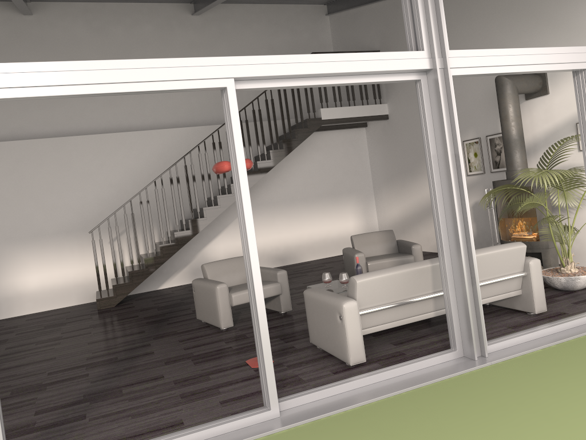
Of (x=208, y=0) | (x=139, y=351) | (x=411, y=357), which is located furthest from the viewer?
(x=208, y=0)

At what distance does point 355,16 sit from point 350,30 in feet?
1.09

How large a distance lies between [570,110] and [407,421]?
5.10 metres

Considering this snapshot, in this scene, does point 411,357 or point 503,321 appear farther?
point 503,321

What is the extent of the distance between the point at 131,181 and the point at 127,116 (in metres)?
1.73

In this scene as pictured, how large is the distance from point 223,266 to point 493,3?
17.7ft

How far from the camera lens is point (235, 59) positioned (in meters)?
3.25

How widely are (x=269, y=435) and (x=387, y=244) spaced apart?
468cm

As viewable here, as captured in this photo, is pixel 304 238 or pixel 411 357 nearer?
pixel 411 357

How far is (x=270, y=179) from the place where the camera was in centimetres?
1043

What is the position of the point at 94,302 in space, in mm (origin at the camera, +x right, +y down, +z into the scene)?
(-3526, 1819, 9018)

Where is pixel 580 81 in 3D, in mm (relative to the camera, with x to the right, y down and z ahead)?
(2530, -1048, 4461)

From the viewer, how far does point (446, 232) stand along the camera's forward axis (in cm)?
388

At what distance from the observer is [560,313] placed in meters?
4.73

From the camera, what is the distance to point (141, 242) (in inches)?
373

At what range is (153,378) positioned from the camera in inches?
175

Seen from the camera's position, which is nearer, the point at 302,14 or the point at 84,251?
the point at 84,251

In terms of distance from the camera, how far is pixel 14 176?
876cm

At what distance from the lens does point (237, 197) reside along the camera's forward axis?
10.9ft

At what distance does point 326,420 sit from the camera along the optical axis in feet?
10.4

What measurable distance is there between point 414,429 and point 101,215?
7.65 m

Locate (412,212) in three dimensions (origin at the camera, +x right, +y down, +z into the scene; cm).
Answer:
(235, 23, 1000)

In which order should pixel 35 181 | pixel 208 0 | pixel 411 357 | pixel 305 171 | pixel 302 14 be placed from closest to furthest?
pixel 411 357 < pixel 35 181 < pixel 208 0 < pixel 305 171 < pixel 302 14
